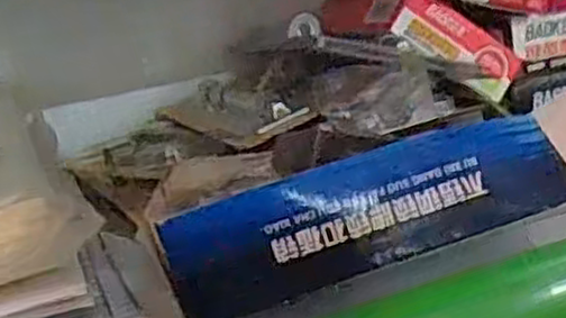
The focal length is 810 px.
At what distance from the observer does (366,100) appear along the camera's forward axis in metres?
0.368

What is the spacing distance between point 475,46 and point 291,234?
21.8 centimetres

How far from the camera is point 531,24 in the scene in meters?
0.468

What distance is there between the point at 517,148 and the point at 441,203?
4.3 centimetres

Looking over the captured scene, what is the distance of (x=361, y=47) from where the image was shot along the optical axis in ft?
1.250

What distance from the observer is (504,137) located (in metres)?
0.312

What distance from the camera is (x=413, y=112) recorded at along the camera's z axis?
366mm

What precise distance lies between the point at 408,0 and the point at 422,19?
13 mm

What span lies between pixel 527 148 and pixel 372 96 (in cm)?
8.5

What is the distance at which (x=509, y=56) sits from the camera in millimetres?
461

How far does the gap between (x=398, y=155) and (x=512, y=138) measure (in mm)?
46

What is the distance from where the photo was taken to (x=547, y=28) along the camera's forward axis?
0.472 m

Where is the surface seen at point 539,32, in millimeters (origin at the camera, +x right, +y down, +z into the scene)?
(152, -75, 471)

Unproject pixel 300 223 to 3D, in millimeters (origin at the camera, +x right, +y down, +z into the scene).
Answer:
(6, 22, 284)

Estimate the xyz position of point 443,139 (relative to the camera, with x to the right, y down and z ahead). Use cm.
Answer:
(6.3, -0.8, 31.4)

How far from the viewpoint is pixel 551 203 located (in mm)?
296

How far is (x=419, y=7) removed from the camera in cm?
43.9

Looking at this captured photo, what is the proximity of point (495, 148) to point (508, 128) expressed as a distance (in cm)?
1.0
